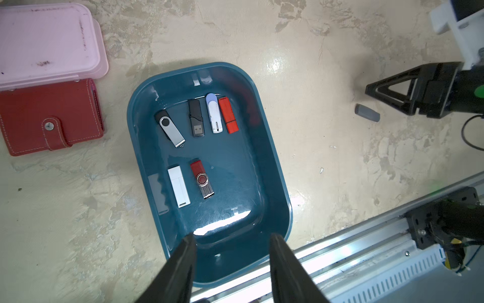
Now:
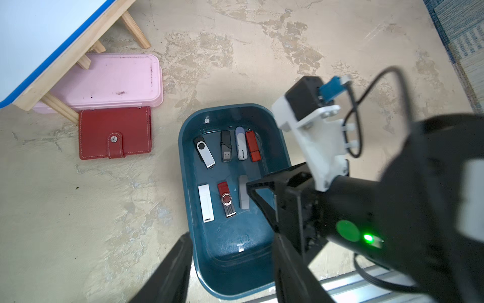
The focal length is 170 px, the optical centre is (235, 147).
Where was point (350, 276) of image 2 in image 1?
[335, 237]
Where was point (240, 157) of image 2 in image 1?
[215, 130]
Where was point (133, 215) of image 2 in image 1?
[96, 210]
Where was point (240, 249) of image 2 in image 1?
[223, 228]
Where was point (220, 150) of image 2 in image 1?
[190, 124]
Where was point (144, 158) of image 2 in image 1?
[98, 144]
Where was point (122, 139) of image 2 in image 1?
[62, 125]
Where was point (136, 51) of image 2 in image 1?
[57, 0]
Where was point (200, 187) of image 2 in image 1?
[169, 170]
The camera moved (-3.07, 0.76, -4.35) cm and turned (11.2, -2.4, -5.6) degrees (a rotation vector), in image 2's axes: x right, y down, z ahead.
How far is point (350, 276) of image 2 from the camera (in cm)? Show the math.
Same point in image 1: (335, 237)
Lens distortion: small, but non-square pixels can throw off triangulation
Depth by eye ≈ 30.8 cm
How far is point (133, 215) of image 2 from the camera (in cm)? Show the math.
Same point in image 1: (96, 210)
Lens distortion: small
With the camera's turn undone = (96, 210) rotated by (-11.2, 2.4, 5.6) degrees = (89, 233)
Shift in x = 89 − 133 = -44 px
Pixels from centre = 89 − 235 = -146 px
Depth = (focal length × move right − pixels from centre × move ahead) ÷ shift = (170 × (-3.07) − (-146) × (-4.35)) ÷ (-44) = (-521.9 − 635.1) ÷ (-44) = -1157 ÷ (-44) = 26.3 cm
